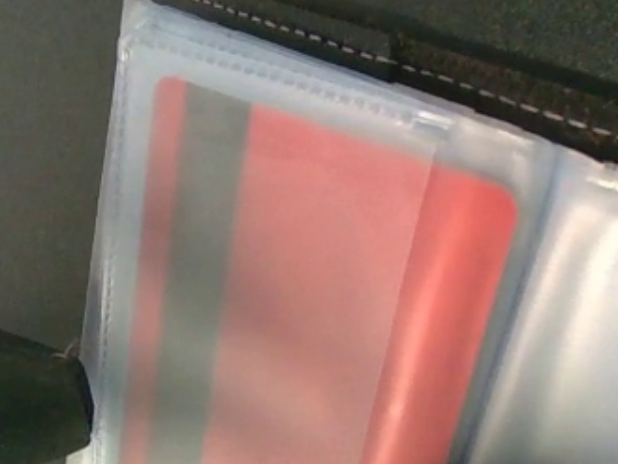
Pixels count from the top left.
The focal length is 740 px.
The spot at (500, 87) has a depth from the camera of 0.08 m.
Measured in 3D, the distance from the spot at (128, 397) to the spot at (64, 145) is 0.06 m.
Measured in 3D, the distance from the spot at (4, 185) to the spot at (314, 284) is 0.11 m.
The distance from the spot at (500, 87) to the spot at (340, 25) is 0.03 m.
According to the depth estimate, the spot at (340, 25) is 0.10 m from the camera.
